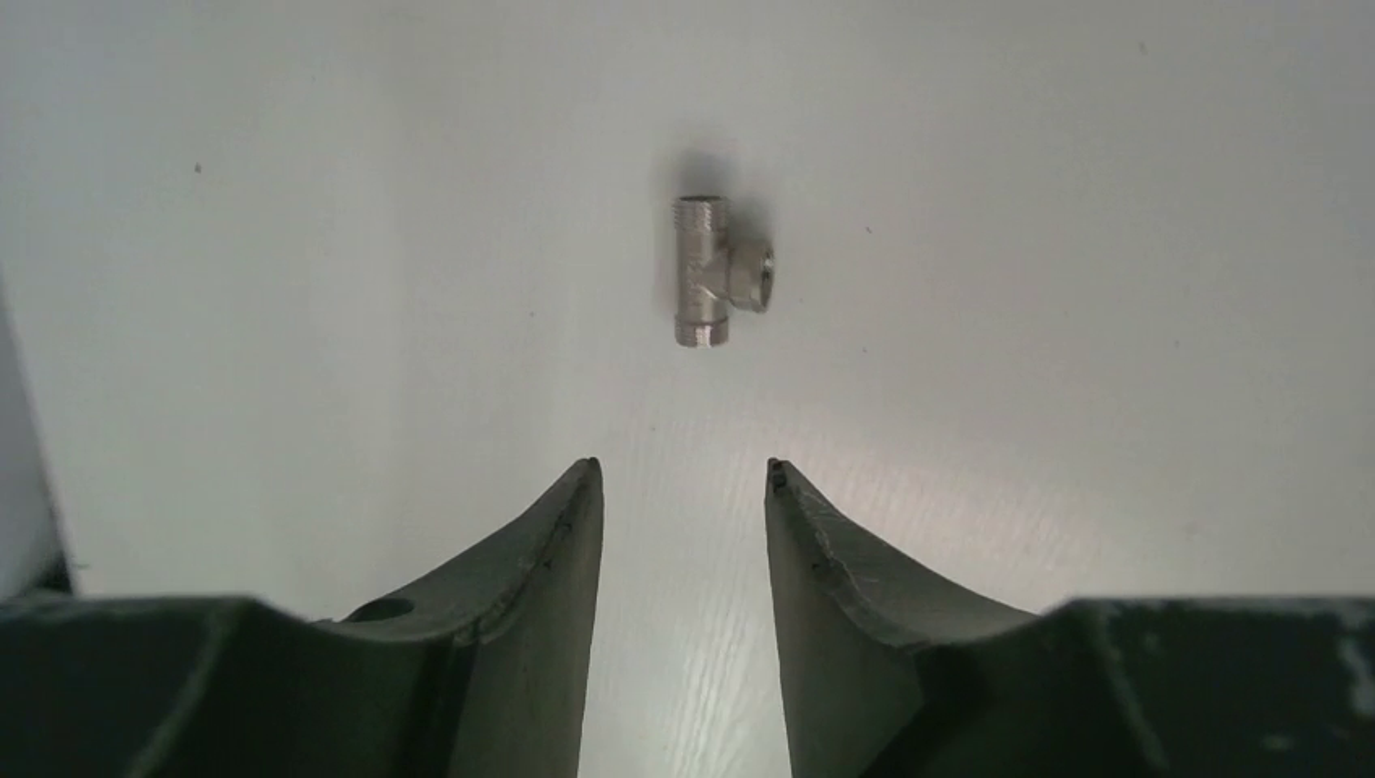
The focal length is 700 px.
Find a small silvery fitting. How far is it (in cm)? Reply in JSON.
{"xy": [723, 271], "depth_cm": 23.8}
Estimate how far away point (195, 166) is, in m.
0.283
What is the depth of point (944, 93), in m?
0.221
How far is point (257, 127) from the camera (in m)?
0.271
